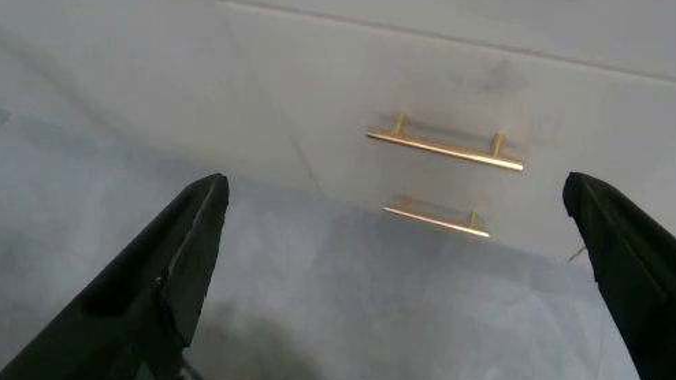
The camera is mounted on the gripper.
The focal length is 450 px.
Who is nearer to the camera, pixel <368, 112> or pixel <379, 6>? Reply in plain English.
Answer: Of pixel <368, 112> and pixel <379, 6>, the lower depth value goes to pixel <379, 6>.
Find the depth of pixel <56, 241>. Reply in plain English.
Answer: Looking through the camera, pixel <56, 241> is about 98.6 centimeters away.
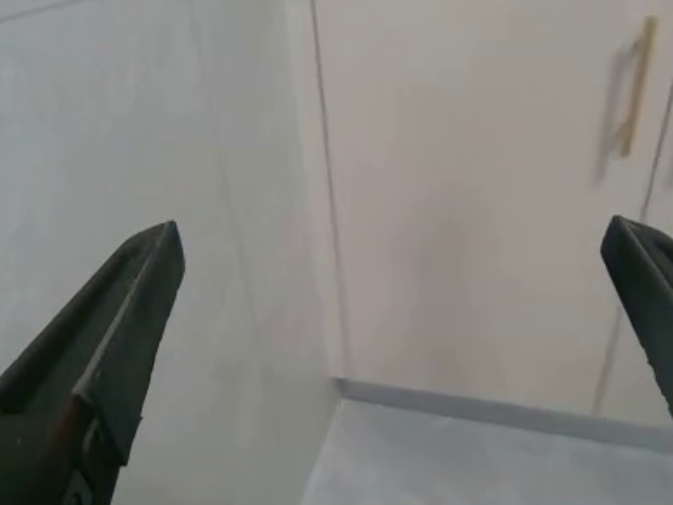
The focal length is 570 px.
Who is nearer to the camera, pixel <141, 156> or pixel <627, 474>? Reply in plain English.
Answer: Of pixel <141, 156> and pixel <627, 474>, the lower depth value goes to pixel <141, 156>.
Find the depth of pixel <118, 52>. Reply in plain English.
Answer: Looking through the camera, pixel <118, 52> is about 40.3 centimeters away.
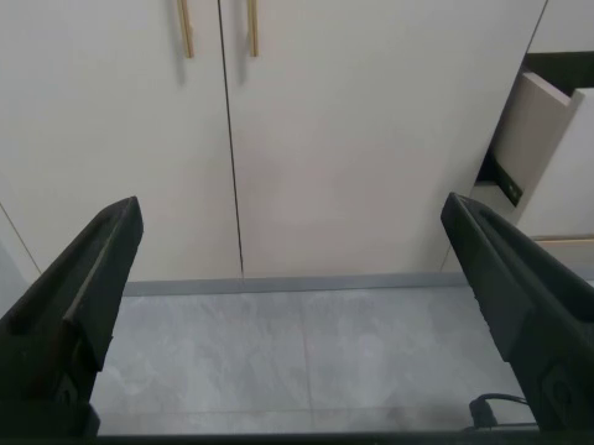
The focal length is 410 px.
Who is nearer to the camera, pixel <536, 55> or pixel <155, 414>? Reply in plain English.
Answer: Of pixel <536, 55> and pixel <155, 414>, the lower depth value goes to pixel <536, 55>.
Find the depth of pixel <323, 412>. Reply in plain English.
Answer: Looking through the camera, pixel <323, 412> is about 74.6 centimeters away.
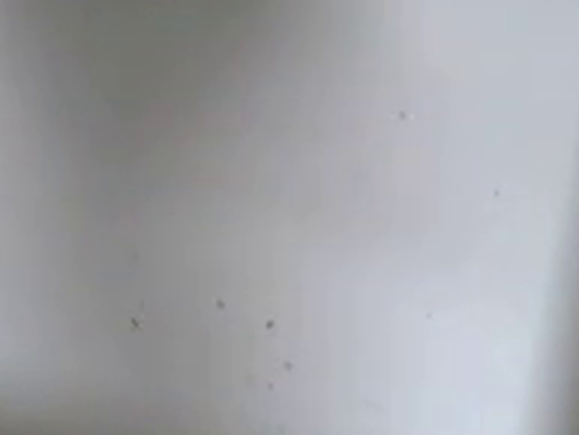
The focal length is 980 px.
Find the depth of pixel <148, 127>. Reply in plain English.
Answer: Looking through the camera, pixel <148, 127> is about 34.9 centimeters away.
